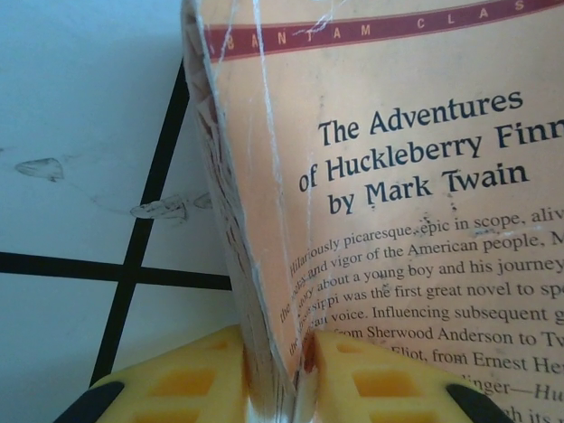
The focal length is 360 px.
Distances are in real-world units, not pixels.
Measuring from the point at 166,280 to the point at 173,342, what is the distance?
1.7 cm

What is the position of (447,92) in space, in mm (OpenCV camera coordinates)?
(38, -27, 81)

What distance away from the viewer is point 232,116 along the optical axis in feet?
0.195

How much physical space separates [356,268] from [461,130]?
0.130 ft

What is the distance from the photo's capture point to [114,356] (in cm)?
8.1

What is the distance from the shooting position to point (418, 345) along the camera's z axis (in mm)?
85

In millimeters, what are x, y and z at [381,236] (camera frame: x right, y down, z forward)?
(24, 6, 86)

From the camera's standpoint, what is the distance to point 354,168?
80mm

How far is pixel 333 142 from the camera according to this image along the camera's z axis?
0.253 feet

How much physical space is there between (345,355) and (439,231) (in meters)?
0.036

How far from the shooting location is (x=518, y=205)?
0.256 feet

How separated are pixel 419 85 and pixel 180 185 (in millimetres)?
58

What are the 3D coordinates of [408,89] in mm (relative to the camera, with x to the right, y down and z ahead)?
(28, -27, 79)

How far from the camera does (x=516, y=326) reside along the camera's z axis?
3.21 inches

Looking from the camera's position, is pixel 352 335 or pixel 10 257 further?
pixel 352 335

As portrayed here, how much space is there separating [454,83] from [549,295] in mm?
52

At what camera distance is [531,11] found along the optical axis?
0.254ft

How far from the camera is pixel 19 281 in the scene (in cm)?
6.7

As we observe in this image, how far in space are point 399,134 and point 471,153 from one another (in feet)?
0.053
